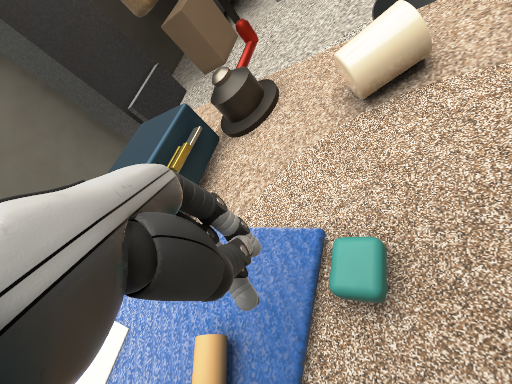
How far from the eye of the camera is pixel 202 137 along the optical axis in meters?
0.550

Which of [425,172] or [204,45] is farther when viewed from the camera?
[204,45]

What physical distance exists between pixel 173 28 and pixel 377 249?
2.181m

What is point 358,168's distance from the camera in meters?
0.339

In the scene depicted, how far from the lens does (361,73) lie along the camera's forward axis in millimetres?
343

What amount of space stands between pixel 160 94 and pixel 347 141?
205.0 cm

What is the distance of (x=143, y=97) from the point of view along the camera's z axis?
198.0 cm

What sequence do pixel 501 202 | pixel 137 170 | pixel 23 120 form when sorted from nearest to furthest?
pixel 137 170 → pixel 501 202 → pixel 23 120

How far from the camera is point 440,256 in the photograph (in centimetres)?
24.0

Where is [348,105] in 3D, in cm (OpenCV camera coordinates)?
(14.1, -13.2, 40.7)

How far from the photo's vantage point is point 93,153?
7.257 ft

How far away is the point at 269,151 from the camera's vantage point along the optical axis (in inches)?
18.39

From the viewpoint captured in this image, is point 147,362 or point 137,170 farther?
point 147,362

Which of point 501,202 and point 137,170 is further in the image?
point 501,202

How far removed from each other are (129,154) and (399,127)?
487 mm

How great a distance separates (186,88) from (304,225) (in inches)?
90.84

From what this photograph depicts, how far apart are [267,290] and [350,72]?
0.293 meters

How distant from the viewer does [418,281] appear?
0.241 metres

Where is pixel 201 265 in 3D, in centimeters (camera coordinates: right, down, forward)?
(-1.9, 2.6, 9.5)

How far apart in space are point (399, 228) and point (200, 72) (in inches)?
94.65

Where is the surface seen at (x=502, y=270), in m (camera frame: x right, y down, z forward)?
(0.195, 0.062, 0.211)

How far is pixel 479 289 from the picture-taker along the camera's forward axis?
0.214m

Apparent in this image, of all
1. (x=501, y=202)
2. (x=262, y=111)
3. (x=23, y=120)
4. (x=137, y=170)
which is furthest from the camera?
(x=23, y=120)
